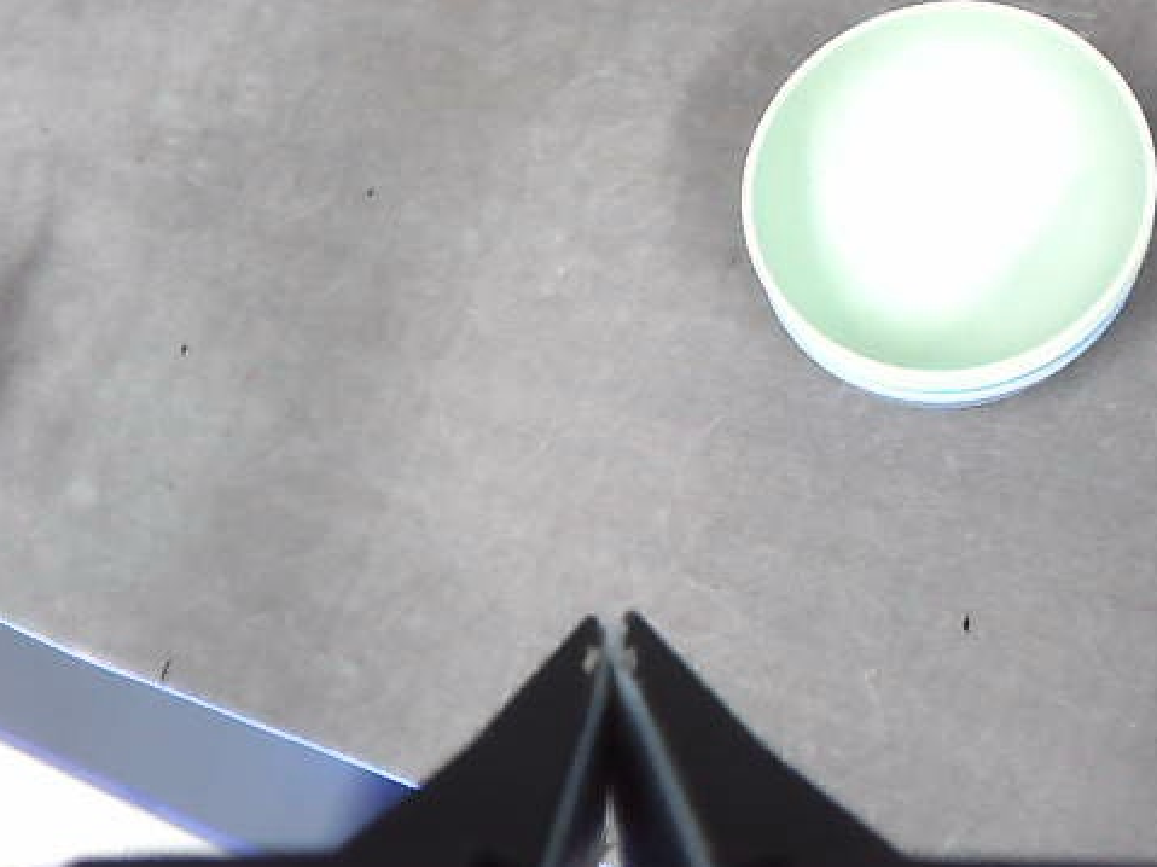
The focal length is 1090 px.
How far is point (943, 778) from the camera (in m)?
0.40
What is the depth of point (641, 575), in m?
0.45
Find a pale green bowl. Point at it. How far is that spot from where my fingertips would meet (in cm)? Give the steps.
Where the fingertips would meet: pixel (612, 643), depth ≈ 13.4 cm
Pale green bowl: pixel (950, 172), depth ≈ 42.6 cm
Forward = object depth − fingertip depth = 42.6 − 13.4 = 29.2 cm
Right of the fingertips ≈ 13.1 cm
Down from the fingertips ≈ -12.8 cm
Distance = √(forward² + right² + down²) = √(29.2² + 13.1² + (-12.8)²) = 34.5 cm
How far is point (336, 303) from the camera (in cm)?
52.8
